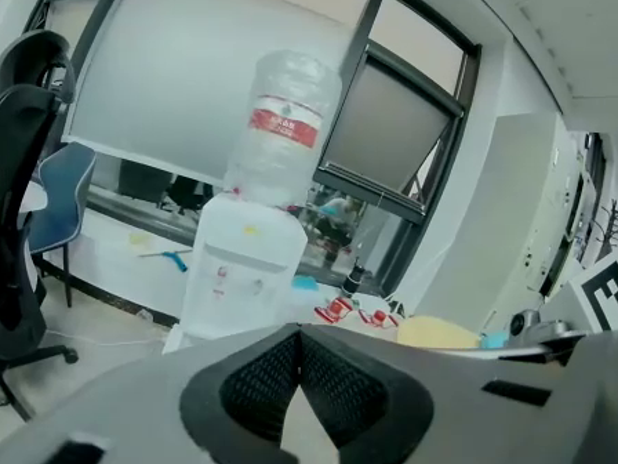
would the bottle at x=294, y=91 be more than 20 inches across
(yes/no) no
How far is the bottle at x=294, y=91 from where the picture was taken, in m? The distance from the camera to the bottle at x=294, y=91 is 0.496 metres.
